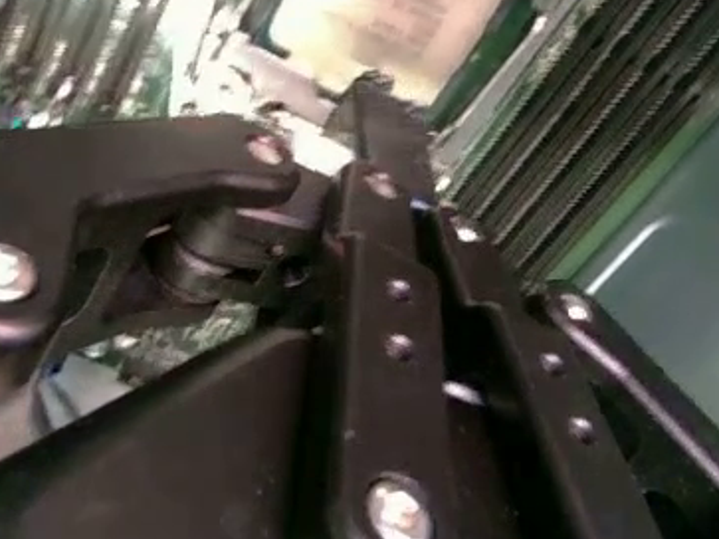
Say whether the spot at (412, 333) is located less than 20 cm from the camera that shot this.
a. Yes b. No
a. Yes
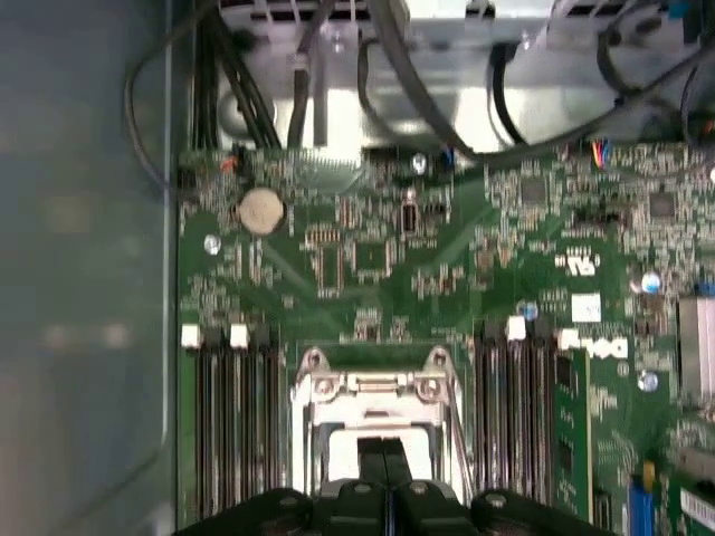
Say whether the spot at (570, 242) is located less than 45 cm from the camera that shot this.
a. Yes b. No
a. Yes
